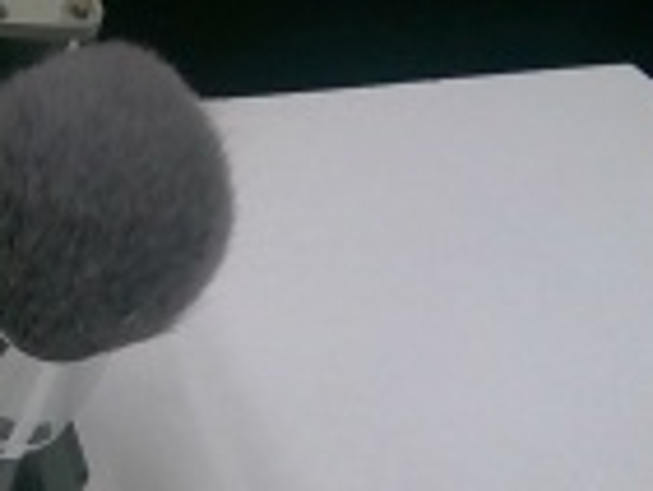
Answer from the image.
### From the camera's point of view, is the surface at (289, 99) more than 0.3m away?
yep

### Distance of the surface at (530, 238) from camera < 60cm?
yep

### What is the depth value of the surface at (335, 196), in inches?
approx. 19.7in

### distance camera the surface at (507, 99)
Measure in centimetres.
approx. 60.6cm

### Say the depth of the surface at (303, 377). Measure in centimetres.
approx. 38.6cm

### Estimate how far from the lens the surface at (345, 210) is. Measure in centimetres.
approx. 48.9cm

